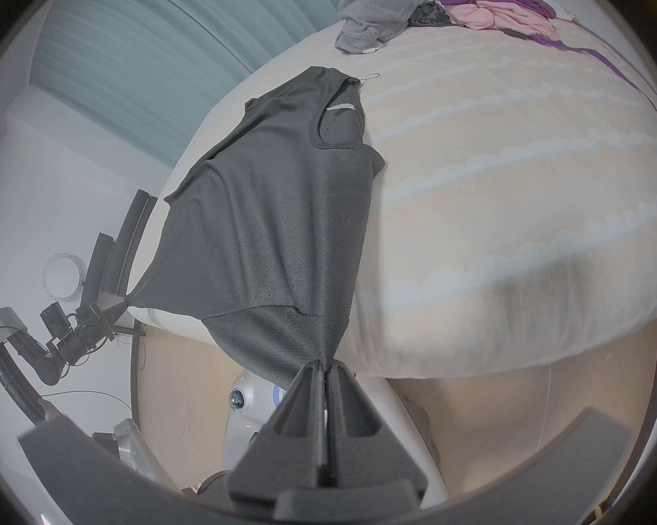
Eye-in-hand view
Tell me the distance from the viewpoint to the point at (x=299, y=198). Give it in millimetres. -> About 167 mm.
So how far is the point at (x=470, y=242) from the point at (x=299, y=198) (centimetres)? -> About 13.8 cm.
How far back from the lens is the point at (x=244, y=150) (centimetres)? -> About 28.9 cm.
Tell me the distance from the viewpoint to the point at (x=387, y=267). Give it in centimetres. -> About 12.5 cm.
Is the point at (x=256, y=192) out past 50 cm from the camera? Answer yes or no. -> No.
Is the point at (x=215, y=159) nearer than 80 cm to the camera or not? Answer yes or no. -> Yes.
